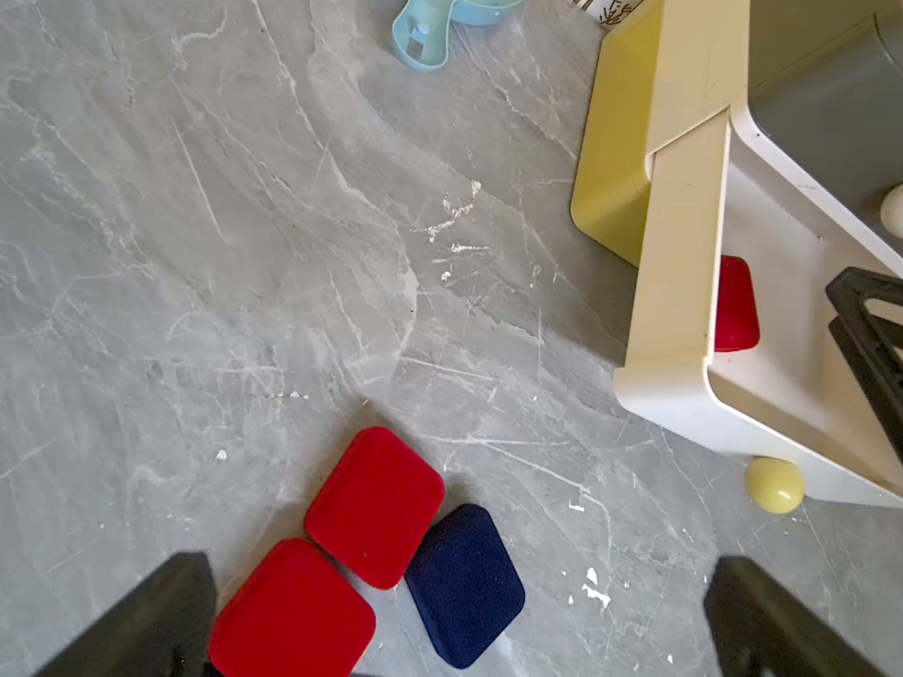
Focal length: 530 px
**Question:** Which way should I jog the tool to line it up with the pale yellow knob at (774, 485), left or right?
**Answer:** right

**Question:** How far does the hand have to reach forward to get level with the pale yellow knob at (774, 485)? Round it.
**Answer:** 14 cm

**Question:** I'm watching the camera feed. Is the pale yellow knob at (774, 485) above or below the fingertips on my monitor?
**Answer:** above

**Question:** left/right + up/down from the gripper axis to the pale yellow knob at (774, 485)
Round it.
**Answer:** right: 17 cm, down: 12 cm

